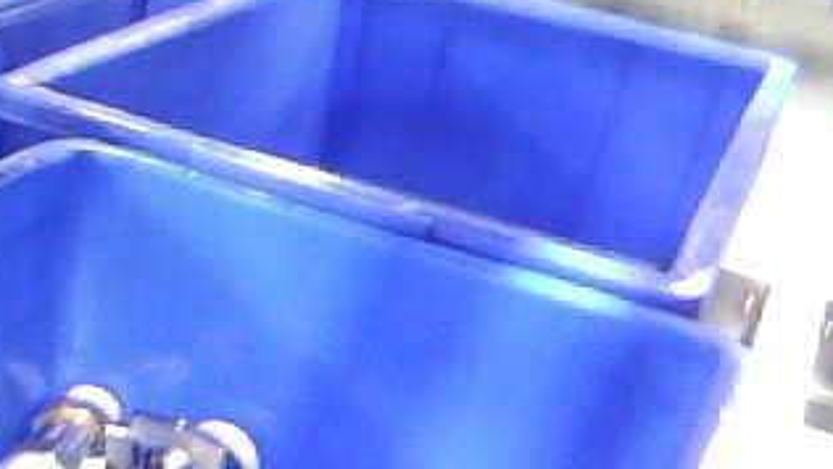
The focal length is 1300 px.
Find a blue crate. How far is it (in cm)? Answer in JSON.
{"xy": [578, 143], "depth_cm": 95.4}
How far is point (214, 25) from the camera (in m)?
0.827
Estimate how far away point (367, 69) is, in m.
0.993
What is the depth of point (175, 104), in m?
0.804
